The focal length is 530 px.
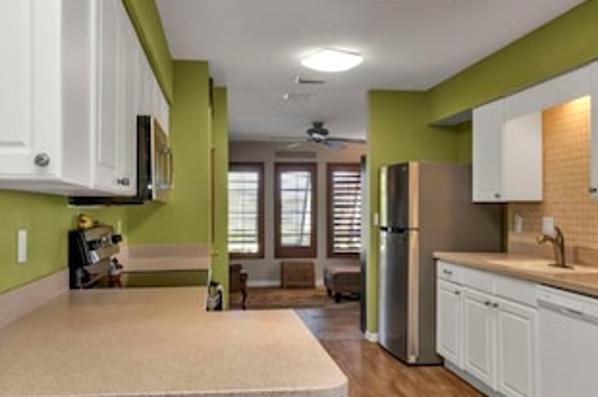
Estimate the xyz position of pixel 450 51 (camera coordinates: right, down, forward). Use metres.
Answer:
(1.09, -1.08, 3.94)

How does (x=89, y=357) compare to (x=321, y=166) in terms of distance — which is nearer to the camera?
(x=89, y=357)

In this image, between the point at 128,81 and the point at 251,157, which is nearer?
the point at 128,81

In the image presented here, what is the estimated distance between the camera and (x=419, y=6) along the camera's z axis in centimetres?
305

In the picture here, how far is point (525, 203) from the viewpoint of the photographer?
4.35 meters

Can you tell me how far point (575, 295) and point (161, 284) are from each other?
2.40m

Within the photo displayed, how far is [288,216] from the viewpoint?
8.94 metres

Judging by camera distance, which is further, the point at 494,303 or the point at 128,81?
the point at 494,303

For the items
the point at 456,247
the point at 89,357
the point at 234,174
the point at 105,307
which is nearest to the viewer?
the point at 89,357

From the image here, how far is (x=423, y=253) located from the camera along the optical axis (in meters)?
4.45

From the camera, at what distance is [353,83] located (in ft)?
16.1

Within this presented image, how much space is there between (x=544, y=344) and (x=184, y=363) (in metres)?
2.40

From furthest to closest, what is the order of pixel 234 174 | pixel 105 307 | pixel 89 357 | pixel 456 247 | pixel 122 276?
pixel 234 174 > pixel 456 247 > pixel 122 276 > pixel 105 307 > pixel 89 357

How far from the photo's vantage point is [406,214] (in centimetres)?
448

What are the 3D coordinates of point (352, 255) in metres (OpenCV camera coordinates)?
(0.87, 0.97, 9.07)

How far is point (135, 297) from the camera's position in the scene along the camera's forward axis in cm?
225

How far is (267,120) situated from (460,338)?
3.90m

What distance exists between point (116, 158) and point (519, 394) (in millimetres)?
2728

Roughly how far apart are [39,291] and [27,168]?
985 mm

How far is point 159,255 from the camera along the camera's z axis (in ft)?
12.9

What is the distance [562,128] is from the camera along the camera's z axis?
3.85 m

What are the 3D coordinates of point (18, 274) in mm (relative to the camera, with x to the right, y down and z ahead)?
(-996, 269, 1815)

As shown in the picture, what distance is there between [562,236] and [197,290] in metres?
2.47
